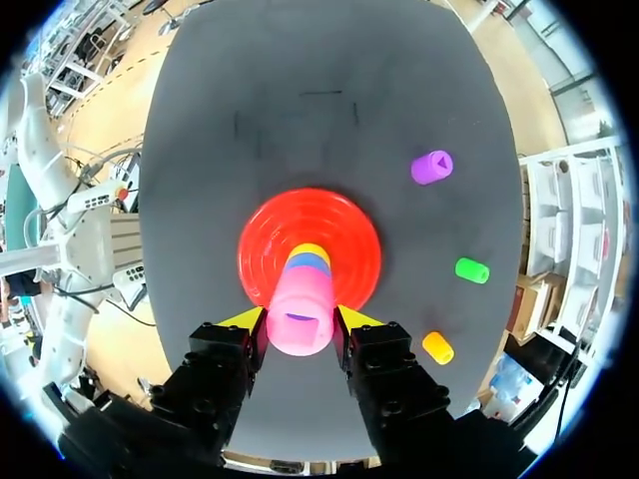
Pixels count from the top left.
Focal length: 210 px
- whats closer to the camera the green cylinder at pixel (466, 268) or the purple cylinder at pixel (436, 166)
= purple cylinder
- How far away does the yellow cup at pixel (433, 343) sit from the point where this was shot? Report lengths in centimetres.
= 24.0
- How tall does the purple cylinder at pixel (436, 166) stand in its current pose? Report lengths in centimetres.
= 4.7
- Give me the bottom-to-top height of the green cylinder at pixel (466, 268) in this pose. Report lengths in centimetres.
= 4.7
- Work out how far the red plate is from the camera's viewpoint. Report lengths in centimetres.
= 22.7
